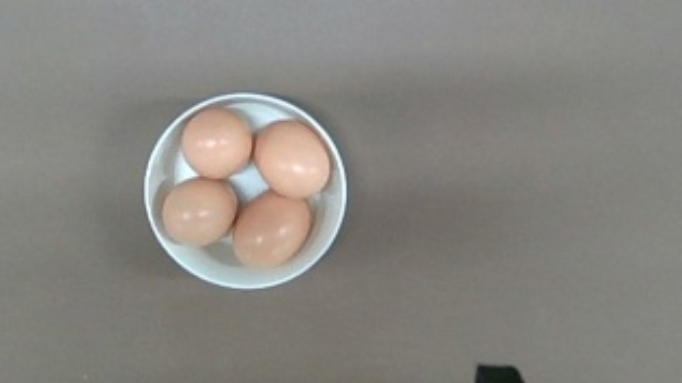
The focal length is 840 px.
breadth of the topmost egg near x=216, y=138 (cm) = 4.2
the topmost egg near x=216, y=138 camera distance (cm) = 48.1
